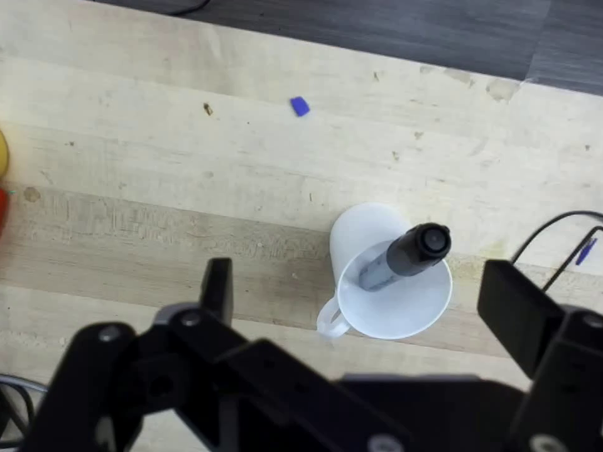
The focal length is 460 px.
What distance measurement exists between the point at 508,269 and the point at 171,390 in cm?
10.8

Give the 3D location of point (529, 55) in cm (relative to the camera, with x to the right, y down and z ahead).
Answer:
(59.1, -44.4, 124.4)

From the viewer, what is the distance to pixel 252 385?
0.277 ft

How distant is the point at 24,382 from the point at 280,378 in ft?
1.375

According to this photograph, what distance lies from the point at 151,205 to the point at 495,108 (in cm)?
26.4

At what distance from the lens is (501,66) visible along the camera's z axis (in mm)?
1250

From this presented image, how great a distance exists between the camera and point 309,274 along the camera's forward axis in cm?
38.2

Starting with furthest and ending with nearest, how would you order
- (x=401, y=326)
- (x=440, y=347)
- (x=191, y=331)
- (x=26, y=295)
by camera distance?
(x=440, y=347) > (x=26, y=295) > (x=401, y=326) > (x=191, y=331)

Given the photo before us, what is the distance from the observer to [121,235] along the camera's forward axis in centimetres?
36.0

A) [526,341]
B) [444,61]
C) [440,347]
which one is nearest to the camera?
[526,341]

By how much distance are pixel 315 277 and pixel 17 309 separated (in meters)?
0.257

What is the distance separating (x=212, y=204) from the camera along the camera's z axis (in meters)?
0.355

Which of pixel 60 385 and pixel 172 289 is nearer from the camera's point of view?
pixel 60 385

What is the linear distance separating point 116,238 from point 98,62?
0.438ft

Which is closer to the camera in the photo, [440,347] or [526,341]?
[526,341]

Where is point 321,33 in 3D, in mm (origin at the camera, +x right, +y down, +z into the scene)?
(49, -494, 1190)

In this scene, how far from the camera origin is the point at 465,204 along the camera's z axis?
0.367 metres

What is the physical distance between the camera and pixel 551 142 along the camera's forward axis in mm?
353

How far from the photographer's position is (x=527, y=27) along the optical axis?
121.8 centimetres

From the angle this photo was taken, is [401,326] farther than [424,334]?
No

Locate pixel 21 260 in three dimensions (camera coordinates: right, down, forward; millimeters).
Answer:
(-229, 29, 364)

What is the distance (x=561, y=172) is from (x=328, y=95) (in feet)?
0.613

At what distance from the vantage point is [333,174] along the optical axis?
35.2 cm
